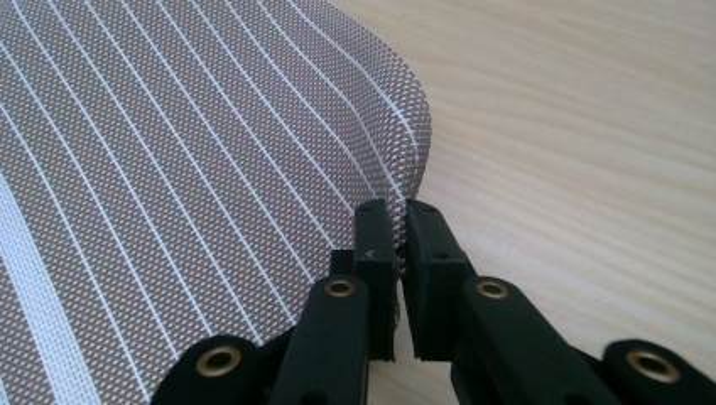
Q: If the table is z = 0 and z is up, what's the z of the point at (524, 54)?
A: approximately 0.0 centimeters
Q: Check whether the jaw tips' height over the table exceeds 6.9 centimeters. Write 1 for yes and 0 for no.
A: 0
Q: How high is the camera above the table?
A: approximately 13.7 centimeters
